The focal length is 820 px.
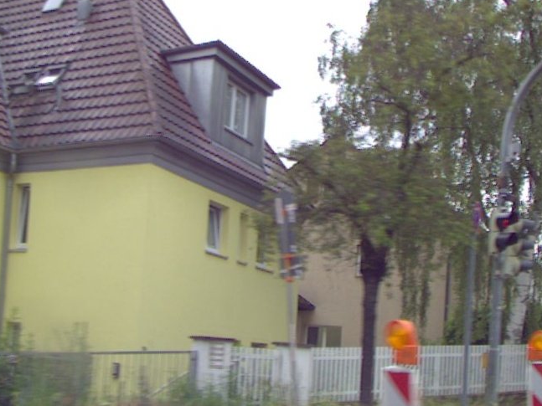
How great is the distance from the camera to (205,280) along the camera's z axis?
739 inches

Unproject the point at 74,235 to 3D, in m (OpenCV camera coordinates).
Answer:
(-4.16, 0.65, 17.12)

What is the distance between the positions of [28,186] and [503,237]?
10438 millimetres

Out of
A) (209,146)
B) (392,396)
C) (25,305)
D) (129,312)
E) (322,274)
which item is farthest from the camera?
(322,274)

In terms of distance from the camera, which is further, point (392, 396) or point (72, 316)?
point (72, 316)

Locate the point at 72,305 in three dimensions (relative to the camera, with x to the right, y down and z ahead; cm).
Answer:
(-416, 205, 1686)

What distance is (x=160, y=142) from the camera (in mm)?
16920

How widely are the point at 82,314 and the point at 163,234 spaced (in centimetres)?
234

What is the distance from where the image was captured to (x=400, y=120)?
384 inches

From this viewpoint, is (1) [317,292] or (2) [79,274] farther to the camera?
(1) [317,292]

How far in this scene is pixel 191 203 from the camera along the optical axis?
1831 centimetres

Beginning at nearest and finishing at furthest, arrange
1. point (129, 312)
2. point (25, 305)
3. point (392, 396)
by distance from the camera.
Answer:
point (392, 396), point (129, 312), point (25, 305)

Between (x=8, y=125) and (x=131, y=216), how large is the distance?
3991mm

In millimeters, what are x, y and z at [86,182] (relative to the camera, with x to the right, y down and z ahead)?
(-3899, -410, 17233)

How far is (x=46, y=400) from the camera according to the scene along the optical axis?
29.2 feet

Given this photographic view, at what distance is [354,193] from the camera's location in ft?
30.9

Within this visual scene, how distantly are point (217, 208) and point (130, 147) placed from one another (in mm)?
3503

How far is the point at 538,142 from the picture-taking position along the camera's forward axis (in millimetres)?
16499

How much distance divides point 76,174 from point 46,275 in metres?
2.18

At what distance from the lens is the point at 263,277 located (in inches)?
847

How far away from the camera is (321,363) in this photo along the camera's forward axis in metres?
14.7

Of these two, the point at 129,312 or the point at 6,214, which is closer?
the point at 129,312

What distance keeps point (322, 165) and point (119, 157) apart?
7.89 m
